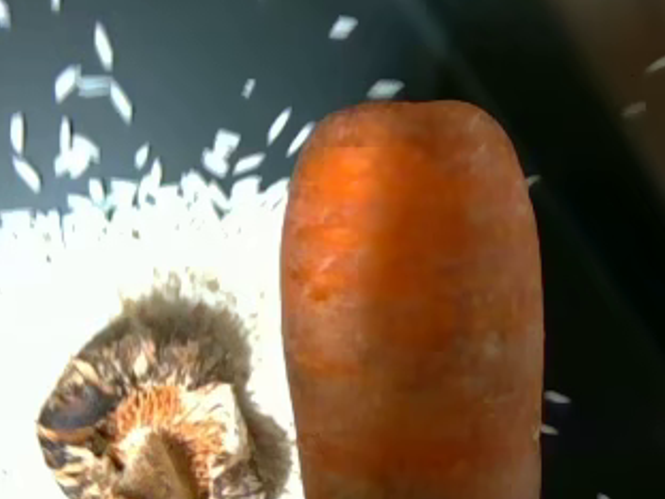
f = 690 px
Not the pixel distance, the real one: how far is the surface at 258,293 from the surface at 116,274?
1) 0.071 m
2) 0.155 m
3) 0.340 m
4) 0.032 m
4)
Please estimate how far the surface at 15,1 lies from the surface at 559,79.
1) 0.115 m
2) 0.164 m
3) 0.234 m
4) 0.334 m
1)
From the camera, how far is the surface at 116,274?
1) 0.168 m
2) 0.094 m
1)
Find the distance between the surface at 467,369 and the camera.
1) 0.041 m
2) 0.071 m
2)
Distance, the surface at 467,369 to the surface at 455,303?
0.007 m
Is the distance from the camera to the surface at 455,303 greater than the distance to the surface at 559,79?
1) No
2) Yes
1)
